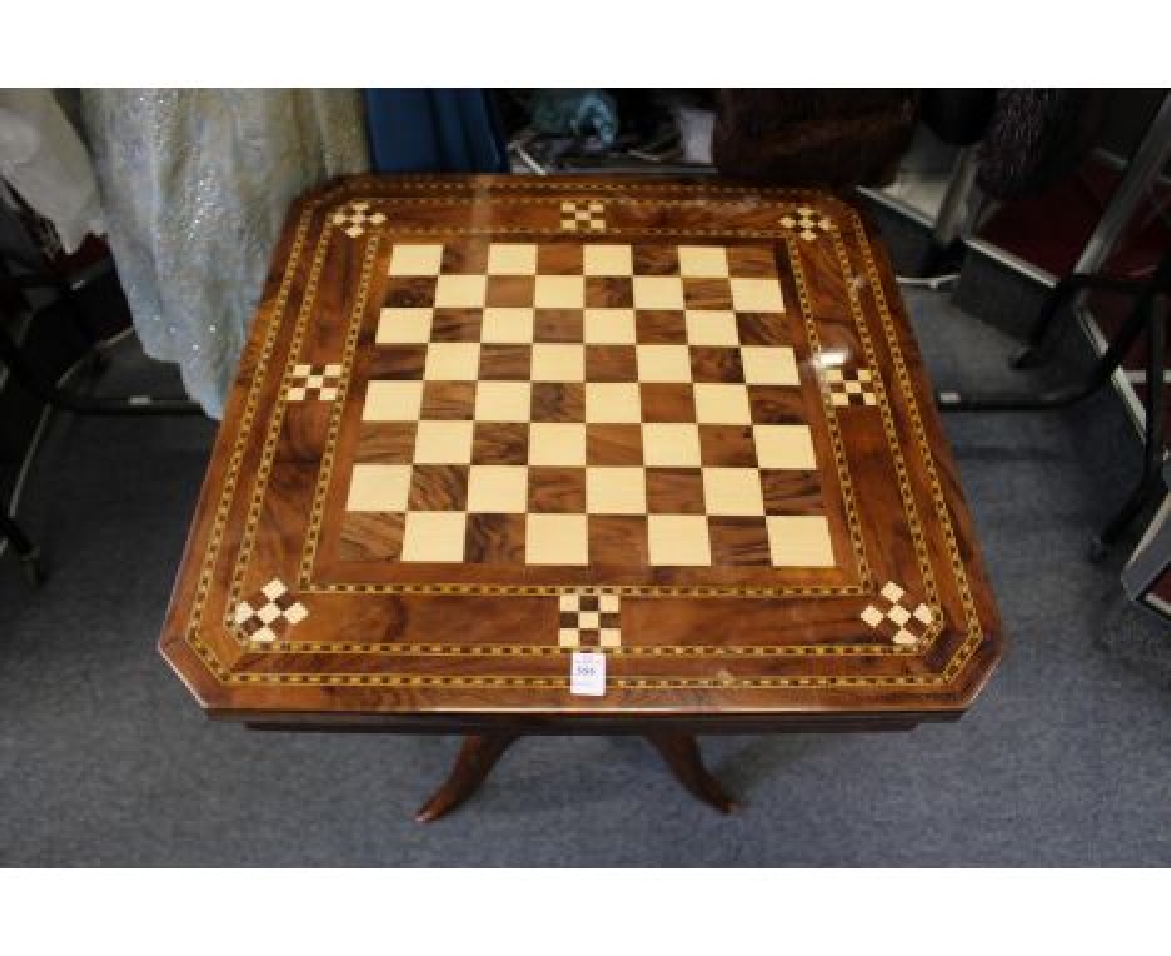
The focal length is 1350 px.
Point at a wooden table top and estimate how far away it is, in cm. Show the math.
Position in the image: (581, 464)
Endpoints: (213, 464), (949, 471)
Size in the image = √((949 − 213)² + (471 − 464)²) = 736 px
True size ≈ 74.0 cm
Distance = focal length × true size / size in the image = 1350 × 74.0 / 736 = 135.7 cm
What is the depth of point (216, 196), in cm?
162.7
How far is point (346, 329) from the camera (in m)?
1.474
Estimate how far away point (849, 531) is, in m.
1.330
